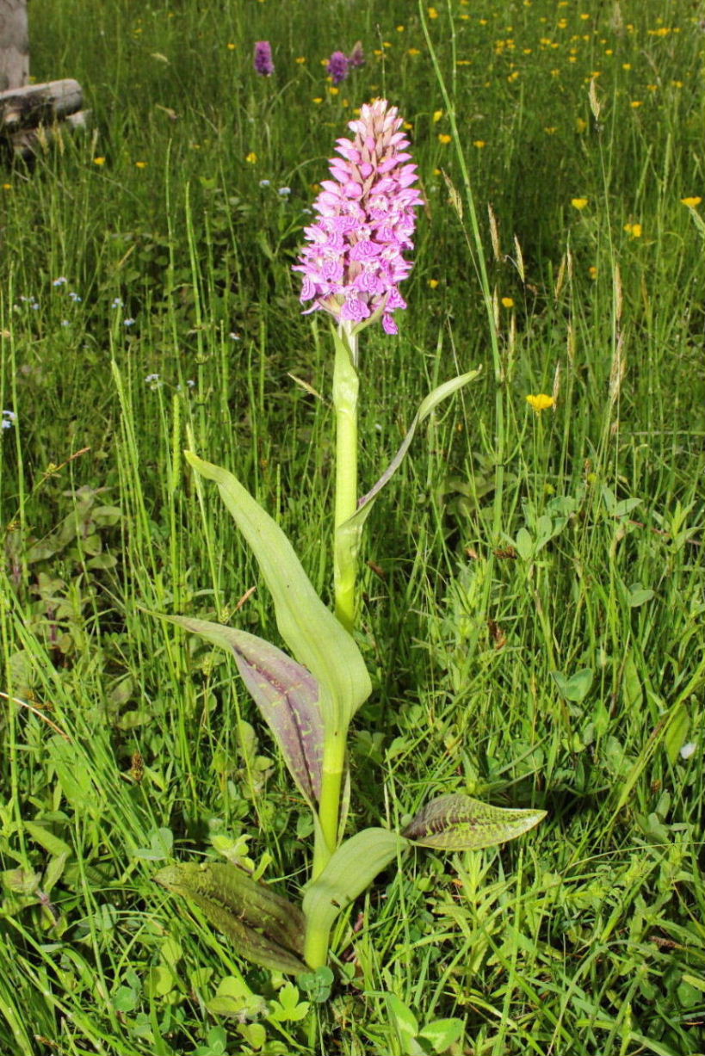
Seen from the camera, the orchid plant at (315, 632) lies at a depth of 0.650 meters.
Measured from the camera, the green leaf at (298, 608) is 0.647 meters away.
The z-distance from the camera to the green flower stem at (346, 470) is 0.677 meters.
